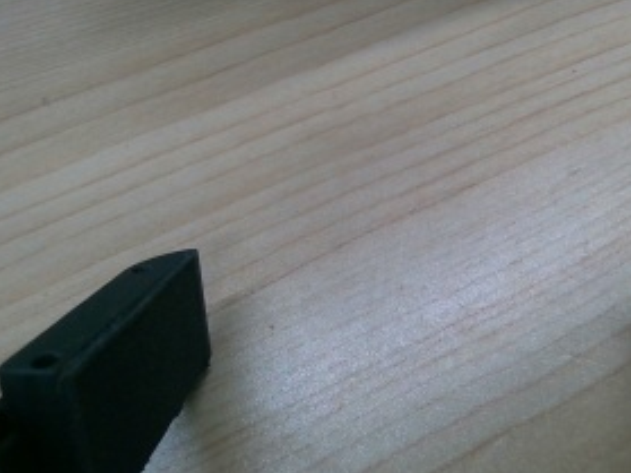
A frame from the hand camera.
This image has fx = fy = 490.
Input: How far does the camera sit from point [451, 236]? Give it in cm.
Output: about 14.2 centimeters
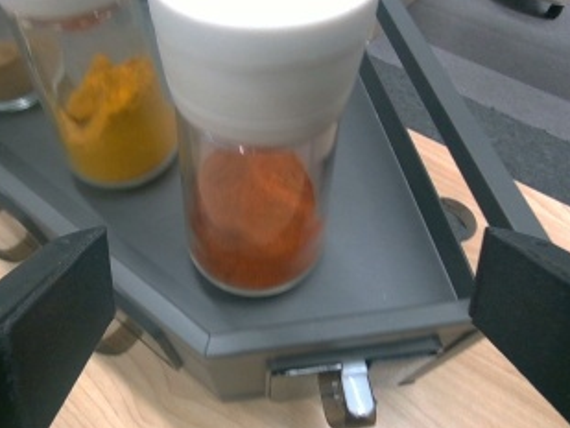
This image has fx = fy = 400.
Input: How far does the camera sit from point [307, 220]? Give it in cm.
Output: about 14.9 centimeters
